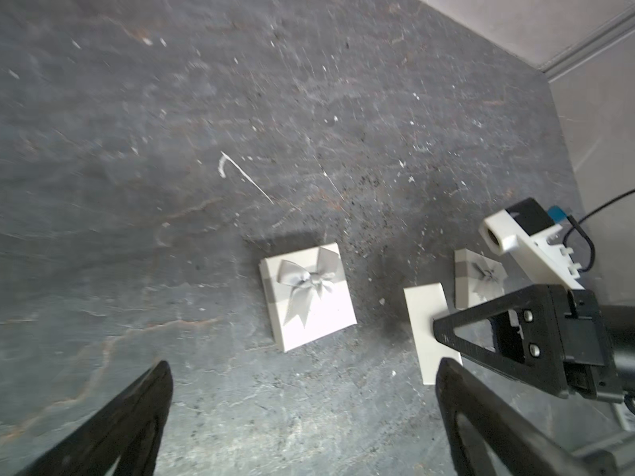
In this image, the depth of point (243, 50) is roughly 11.8 in.
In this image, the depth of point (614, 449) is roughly 17.9 in.
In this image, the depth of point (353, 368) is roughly 11.2 in.
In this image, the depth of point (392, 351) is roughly 12.2 in.
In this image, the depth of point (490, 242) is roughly 10.3 in.
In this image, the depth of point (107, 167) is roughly 8.5 in.
